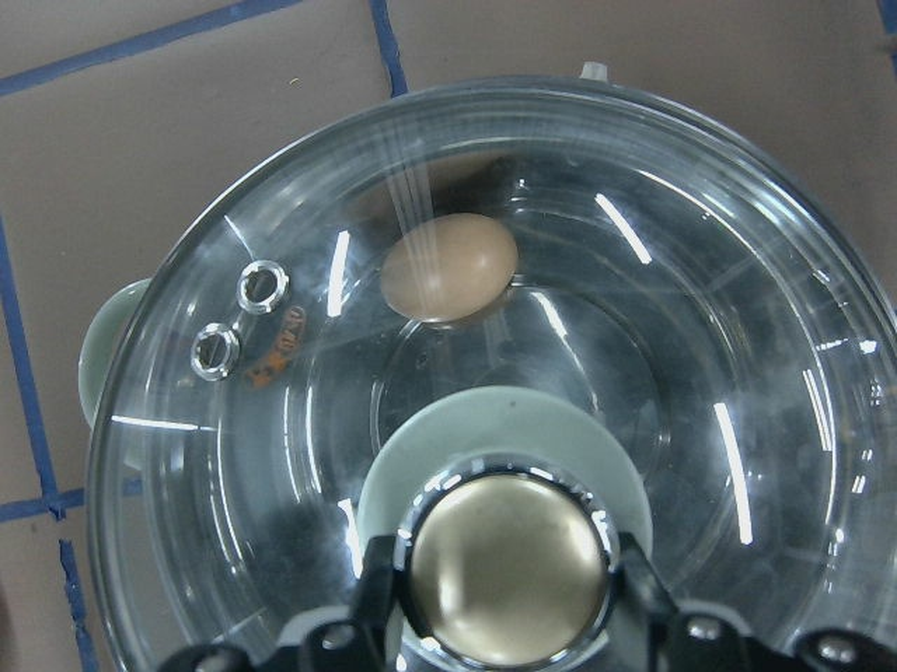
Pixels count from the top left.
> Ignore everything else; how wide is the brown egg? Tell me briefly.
The estimated width of the brown egg is 2.2 inches.
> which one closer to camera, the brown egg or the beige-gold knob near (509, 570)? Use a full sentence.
Of the brown egg and the beige-gold knob near (509, 570), the one in front from the camera's view is the beige-gold knob.
